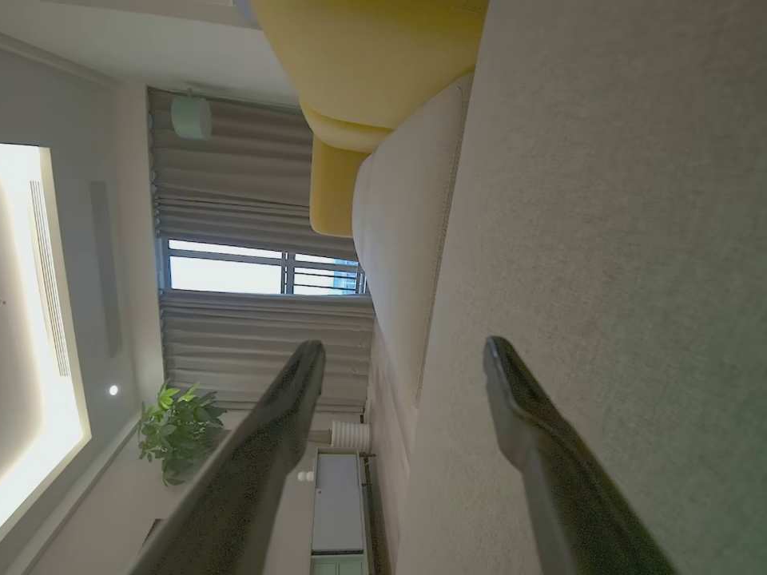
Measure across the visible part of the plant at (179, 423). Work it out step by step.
Physical span: about 74.6 cm
Endpoints: (148, 460), (206, 393)
Span in the image = sqrt((206 - 148)^2 + (460 - 393)^2) = 89 px
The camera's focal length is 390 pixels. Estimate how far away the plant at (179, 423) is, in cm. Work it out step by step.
Depth = focal length * physical span / span in the image = 390 * 74.6 / 89 = 326.9 cm
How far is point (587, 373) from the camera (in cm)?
16.5
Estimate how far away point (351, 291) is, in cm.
400.7
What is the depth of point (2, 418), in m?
2.287
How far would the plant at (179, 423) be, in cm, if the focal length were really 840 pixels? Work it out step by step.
Depth = focal length * physical span / span in the image = 840 * 74.6 / 89 = 704.1 cm
